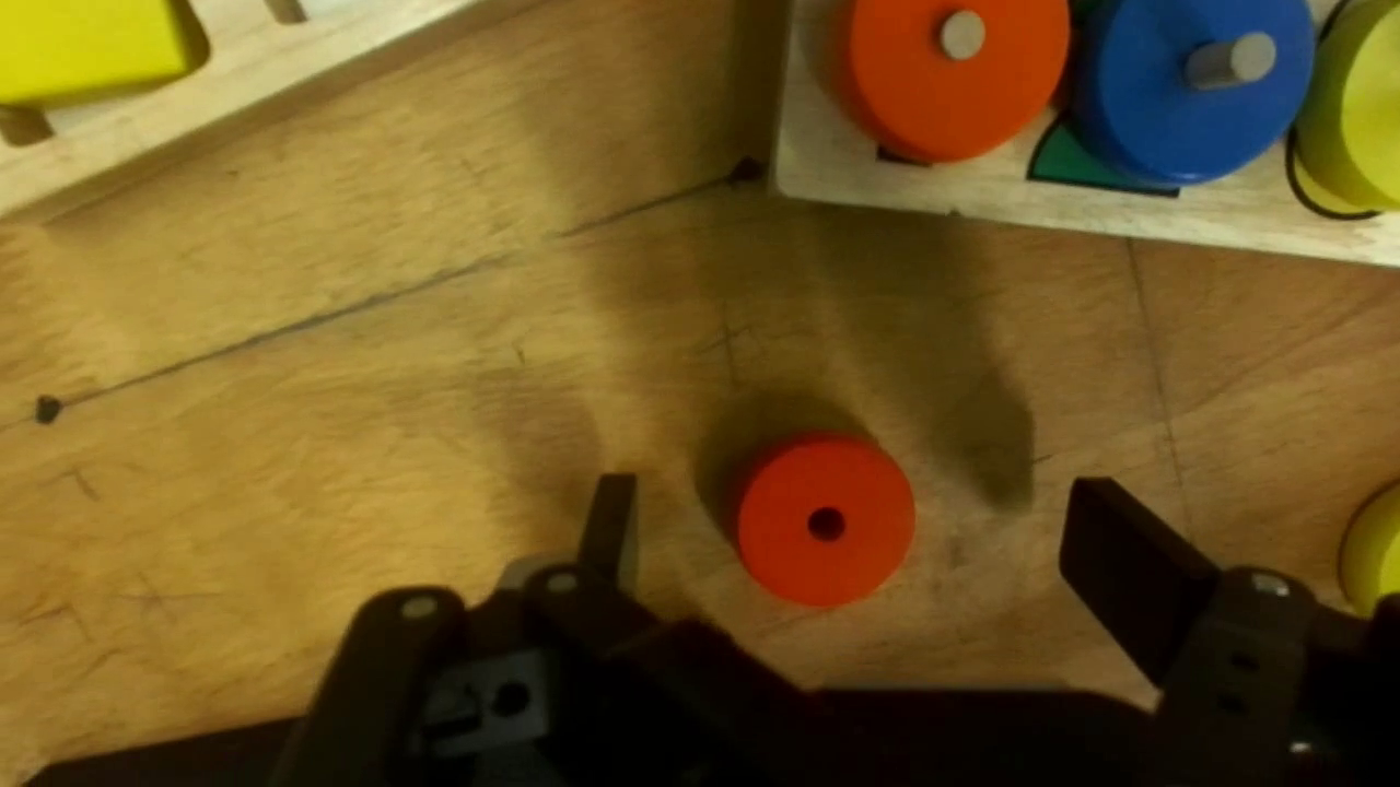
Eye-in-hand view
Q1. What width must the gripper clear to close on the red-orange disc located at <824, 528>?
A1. approx. 3.5 centimetres

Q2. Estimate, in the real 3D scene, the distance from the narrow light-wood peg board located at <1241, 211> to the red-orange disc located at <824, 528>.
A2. approx. 9.6 centimetres

